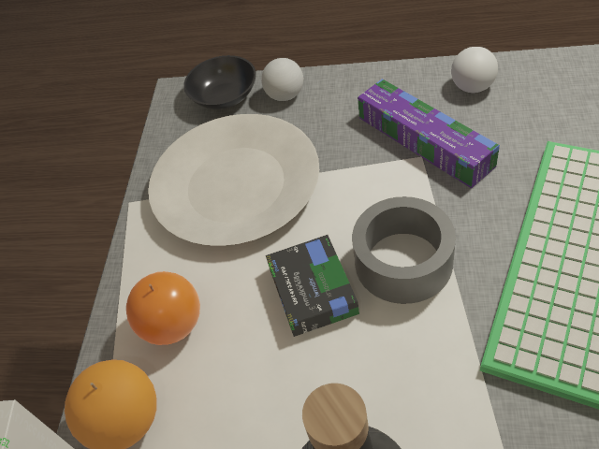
Q: Tell me how far into the scene pixel <67, 137> sits, measured from the camera. (Unit: centimeters) Number only.
A: 206
Q: How much is the distance from the ball near <282, 79> to the keyboard near <583, 279>? (Unit: centimeters) Number only.
A: 43
Q: Give me the range from the camera to the keyboard near <583, 279>. (Unit: centimeters) Number only.
A: 65
Q: What is the distance between the camera and the ball near <282, 79>? (Unit: centimeters) Number only.
A: 85
Q: How do the bowl near <220, 81> and pixel <19, 253> compare, which is closer to the camera?
A: bowl near <220, 81>
